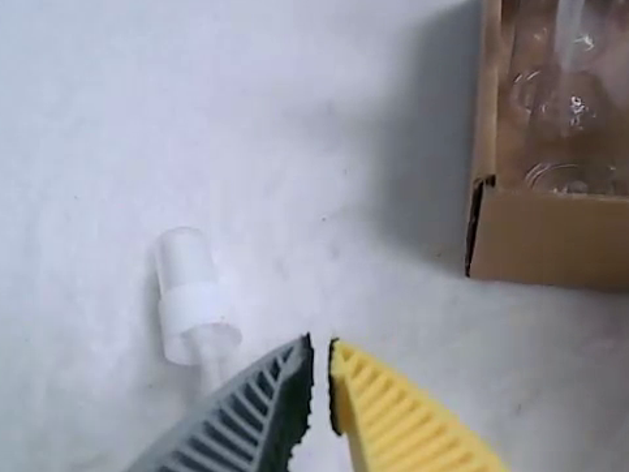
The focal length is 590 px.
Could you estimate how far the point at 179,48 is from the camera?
0.263 metres

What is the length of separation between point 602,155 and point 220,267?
0.135 metres

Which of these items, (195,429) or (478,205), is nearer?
(195,429)

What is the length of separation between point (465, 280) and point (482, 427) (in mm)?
46

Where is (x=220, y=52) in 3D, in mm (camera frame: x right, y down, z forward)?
(-39, -77, 258)

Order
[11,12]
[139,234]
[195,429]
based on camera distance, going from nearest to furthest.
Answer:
[195,429]
[139,234]
[11,12]

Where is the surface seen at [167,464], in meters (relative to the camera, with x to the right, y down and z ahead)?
(-0.023, 0.036, 0.093)

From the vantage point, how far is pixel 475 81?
0.748 feet

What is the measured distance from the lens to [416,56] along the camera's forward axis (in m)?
0.240

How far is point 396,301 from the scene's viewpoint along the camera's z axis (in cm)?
18.1

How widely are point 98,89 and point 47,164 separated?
0.136 ft

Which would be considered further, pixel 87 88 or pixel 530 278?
pixel 87 88

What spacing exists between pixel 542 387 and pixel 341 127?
0.390 feet

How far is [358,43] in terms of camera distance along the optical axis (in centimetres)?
24.9

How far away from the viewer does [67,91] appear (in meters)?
0.258

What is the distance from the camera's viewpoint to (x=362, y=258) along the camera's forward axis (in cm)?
19.1

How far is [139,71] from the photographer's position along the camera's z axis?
0.259 meters

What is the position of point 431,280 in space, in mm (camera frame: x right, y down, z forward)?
(37, 14, 183)

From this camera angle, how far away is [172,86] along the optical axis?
25.1cm

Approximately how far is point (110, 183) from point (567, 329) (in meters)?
0.167

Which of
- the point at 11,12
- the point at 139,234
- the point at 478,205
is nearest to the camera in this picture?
the point at 478,205

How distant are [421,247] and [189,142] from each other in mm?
100

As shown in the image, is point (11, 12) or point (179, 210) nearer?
point (179, 210)
